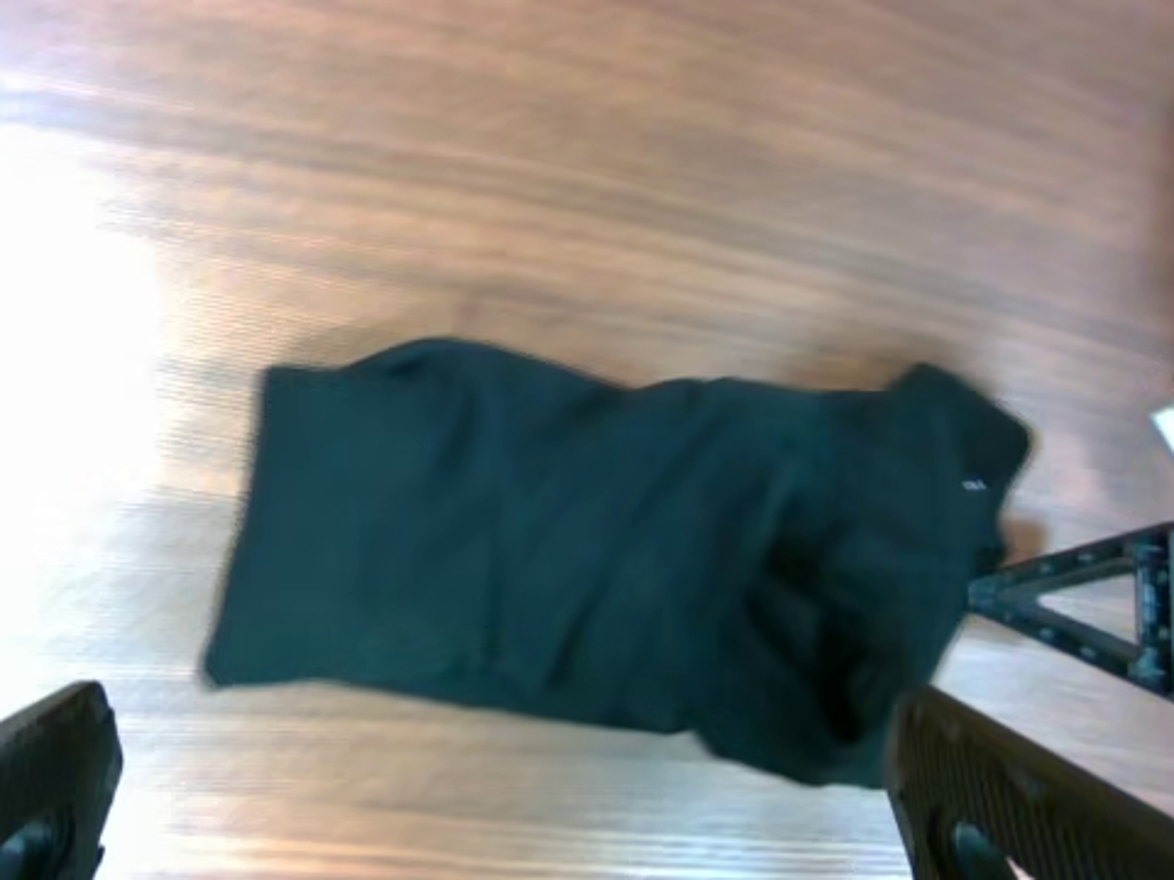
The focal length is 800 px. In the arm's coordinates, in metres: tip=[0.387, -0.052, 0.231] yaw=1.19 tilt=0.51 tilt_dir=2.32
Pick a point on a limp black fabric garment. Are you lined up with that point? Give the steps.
Limp black fabric garment: at (671, 558)
Going straight down, the gripper lands at: (371, 528)
Offset right in the picture ~ 0.130 m
Offset up in the picture ~ -0.016 m
Picture right, in the arm's axes = (cos(yaw), sin(yaw)) = (cos(1.19), sin(1.19)) = (0.372, 0.928)
Picture up, in the arm's axes = (-sin(yaw), cos(yaw)) = (-0.928, 0.372)
Move = offset right * picture right + offset up * picture up = 0.130 * (0.372, 0.928) + (-0.016) * (-0.928, 0.372) = (0.063, 0.115) m
Target = tip + move = (0.387, -0.052) + (0.063, 0.115) = (0.450, 0.063) m
Distance to move = sqrt(0.063**2 + 0.115**2) = 0.131 m
Lined up (within 0.02 m)? 0.131 >= 0.02, so no
